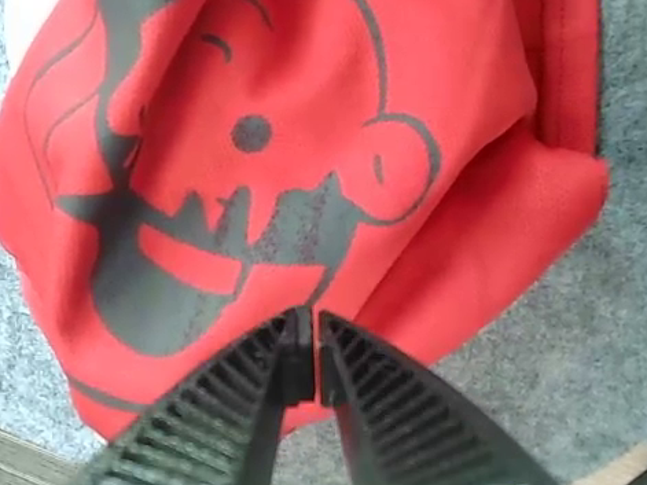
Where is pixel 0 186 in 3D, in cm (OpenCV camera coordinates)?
(-10.1, -1.8, 19.9)

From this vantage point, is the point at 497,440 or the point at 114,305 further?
the point at 114,305

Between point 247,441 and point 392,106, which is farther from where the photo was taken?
point 392,106

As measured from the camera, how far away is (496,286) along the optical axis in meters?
0.164

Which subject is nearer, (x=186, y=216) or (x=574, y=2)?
(x=186, y=216)

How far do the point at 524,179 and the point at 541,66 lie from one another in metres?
0.054

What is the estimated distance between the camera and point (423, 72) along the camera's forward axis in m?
0.148

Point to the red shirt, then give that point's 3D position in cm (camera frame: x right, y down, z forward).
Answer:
(282, 121), at (-1.0, -2.9, 14.9)

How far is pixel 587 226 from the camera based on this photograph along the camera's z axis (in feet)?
0.540

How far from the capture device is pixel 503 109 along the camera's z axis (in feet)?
0.505

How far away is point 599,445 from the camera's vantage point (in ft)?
0.690

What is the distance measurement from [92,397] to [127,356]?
0.014 metres

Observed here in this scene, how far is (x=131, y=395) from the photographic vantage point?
161 millimetres

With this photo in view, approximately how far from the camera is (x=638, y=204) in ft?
0.642

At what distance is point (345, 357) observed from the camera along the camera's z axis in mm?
114

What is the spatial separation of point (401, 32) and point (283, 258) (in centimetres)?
6.3

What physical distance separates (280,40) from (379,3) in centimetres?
2.6

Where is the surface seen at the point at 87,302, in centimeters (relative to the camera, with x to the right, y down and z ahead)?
(-6.0, 1.5, 16.2)
